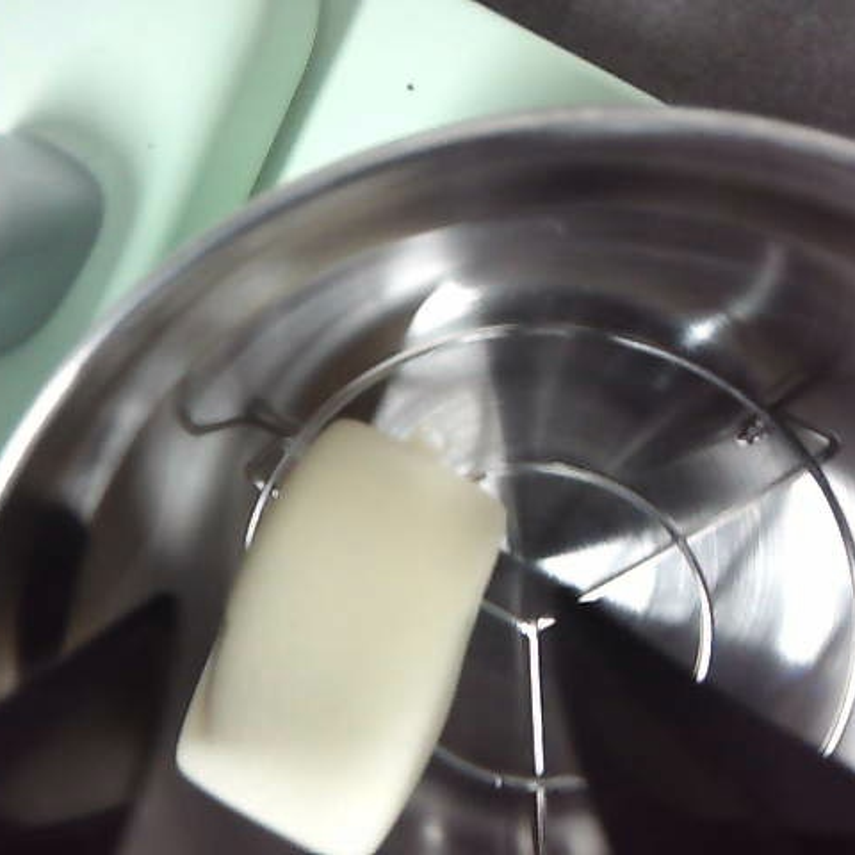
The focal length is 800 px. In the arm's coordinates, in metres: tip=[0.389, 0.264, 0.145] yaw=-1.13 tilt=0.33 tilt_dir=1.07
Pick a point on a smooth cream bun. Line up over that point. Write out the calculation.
Smooth cream bun: at (366, 537)
Going straight down, the gripper lands at: (368, 617)
Offset right in the image ~ 0.002 m
Offset up in the image ~ 0.017 m
Image right, in the arm's axes = (cos(yaw), sin(yaw)) = (cos(-1.13), sin(-1.13)) = (0.427, -0.904)
Image up, in the arm's axes = (-sin(yaw), cos(yaw)) = (0.904, 0.427)
Move = offset right * image right + offset up * image up = 0.002 * (0.427, -0.904) + 0.017 * (0.904, 0.427) = (0.016, 0.005) m
Goal = tip + move = (0.389, 0.264) + (0.016, 0.005) = (0.405, 0.269) m
Distance to move = sqrt(0.016**2 + 0.005**2) = 0.017 m
Lined up before moving (within 0.02 m)? 0.017 < 0.02, so yes
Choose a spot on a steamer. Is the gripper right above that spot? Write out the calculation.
Steamer: at (633, 234)
Going straight down, the gripper lands at: (368, 617)
Offset right in the image ~ 0.037 m
Offset up in the image ~ 0.057 m
Image right, in the arm's axes = (cos(yaw), sin(yaw)) = (cos(-1.13), sin(-1.13)) = (0.427, -0.904)
Image up, in the arm's axes = (-sin(yaw), cos(yaw)) = (0.904, 0.427)
Move = offset right * image right + offset up * image up = 0.037 * (0.427, -0.904) + 0.057 * (0.904, 0.427) = (0.067, -0.009) m
Goal = tip + move = (0.389, 0.264) + (0.067, -0.009) = (0.456, 0.255) m
Distance to move = sqrt(0.067**2 + (-0.009)**2) = 0.068 m
Lined up (within 0.02 m)? 0.068 >= 0.02, so no
